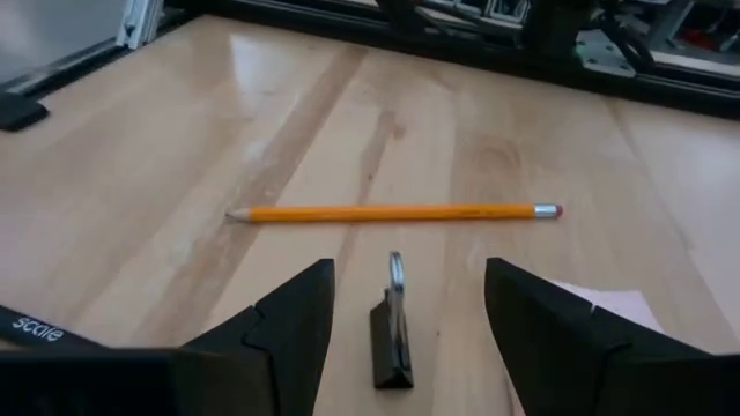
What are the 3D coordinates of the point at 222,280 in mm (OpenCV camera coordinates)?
(-65, 31, 163)

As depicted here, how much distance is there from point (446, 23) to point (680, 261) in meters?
0.296

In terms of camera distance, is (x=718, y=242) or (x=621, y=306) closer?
(x=621, y=306)

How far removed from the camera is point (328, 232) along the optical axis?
191 mm

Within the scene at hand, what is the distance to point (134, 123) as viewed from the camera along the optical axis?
0.788ft

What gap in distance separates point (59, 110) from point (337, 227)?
20.4cm

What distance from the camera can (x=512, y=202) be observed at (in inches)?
8.93

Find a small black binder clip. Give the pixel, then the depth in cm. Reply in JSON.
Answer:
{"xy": [392, 329], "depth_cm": 14.5}

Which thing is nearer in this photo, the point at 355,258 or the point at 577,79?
the point at 355,258

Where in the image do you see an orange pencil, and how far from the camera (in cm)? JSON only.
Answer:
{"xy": [393, 213], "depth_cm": 20.3}

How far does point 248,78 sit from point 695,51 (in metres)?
4.192

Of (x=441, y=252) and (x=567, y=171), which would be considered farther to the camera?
(x=567, y=171)

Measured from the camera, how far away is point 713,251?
216mm

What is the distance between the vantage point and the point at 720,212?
0.806ft

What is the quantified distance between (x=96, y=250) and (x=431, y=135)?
0.210 m

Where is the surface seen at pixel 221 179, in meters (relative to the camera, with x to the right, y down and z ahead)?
(-0.085, -0.017, 0.211)

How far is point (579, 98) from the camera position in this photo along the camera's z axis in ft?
1.156

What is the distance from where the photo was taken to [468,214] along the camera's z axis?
0.210 metres

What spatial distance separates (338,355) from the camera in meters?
0.146
